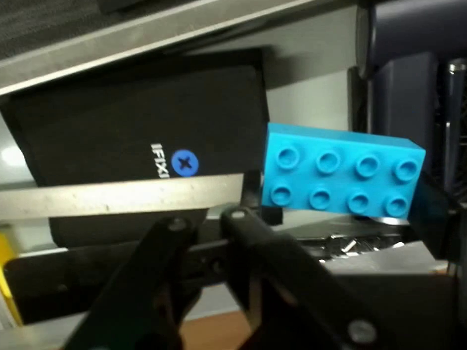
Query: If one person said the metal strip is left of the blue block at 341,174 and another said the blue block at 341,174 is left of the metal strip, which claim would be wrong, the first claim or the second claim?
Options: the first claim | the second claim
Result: the second claim
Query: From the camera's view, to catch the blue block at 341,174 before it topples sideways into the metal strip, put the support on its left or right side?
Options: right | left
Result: left
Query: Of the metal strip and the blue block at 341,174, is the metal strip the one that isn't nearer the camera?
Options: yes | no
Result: yes
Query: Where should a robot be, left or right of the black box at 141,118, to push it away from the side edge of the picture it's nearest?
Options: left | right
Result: left
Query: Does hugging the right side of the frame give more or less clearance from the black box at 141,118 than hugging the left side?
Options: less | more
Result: more
